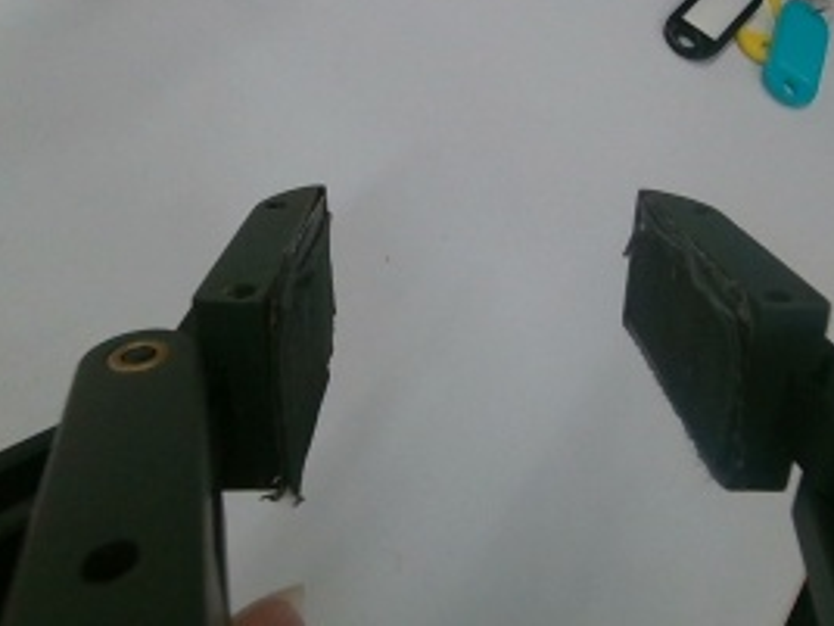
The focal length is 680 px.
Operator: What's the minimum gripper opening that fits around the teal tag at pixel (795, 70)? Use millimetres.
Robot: 20mm
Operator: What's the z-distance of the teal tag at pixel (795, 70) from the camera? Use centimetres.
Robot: 23.6cm
